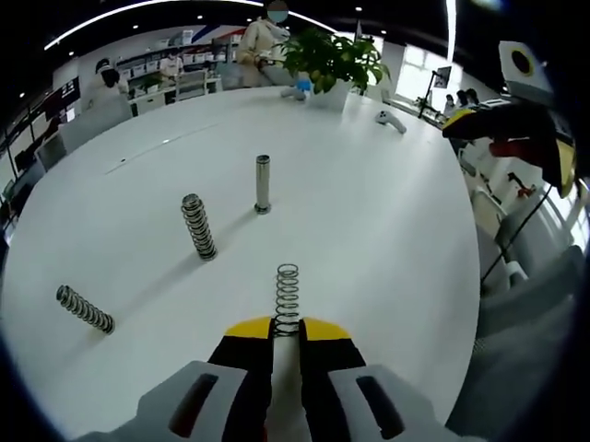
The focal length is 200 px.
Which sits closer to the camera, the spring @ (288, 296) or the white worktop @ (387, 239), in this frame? The spring
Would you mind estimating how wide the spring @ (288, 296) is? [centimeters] 1.7 centimeters
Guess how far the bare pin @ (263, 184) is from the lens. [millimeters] 171 millimeters
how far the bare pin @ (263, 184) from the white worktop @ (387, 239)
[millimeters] 137 millimeters
